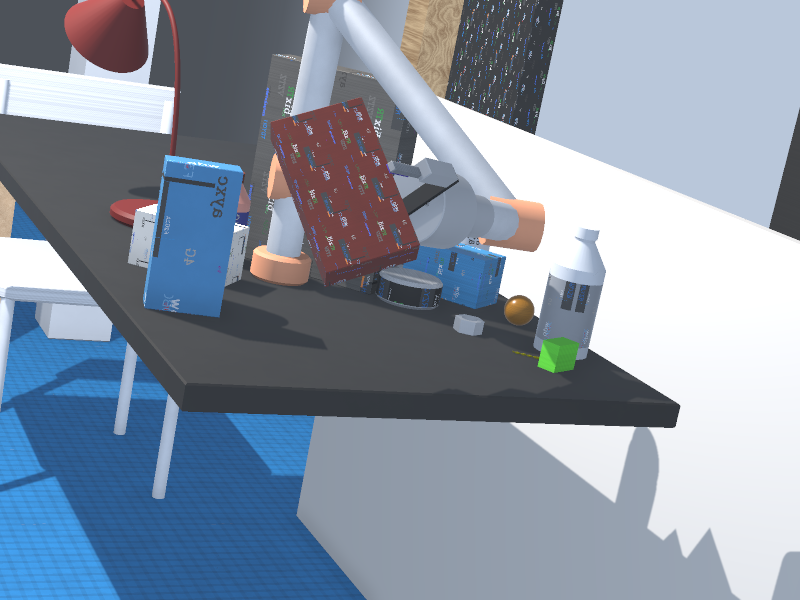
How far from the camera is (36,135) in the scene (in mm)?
2598

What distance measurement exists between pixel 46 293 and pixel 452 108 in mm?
919

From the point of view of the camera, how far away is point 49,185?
2.206 metres

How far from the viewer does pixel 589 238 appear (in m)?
1.781

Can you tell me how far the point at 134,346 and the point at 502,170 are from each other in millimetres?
1124

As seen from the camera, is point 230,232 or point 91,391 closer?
point 230,232

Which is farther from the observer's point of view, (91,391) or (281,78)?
(91,391)

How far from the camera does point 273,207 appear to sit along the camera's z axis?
6.211 ft

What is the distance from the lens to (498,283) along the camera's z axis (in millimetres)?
2000

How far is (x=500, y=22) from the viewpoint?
322.9 centimetres

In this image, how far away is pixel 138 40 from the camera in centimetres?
219.8

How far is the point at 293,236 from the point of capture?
188.3 centimetres

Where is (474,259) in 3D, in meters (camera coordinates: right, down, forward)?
(0.099, -0.054, 1.948)

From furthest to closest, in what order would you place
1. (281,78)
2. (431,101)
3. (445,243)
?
(281,78) > (431,101) > (445,243)

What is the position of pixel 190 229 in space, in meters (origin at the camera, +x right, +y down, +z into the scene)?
(-0.234, -0.079, 1.643)

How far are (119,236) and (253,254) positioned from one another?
0.204 meters

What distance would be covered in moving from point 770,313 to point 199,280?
0.762m
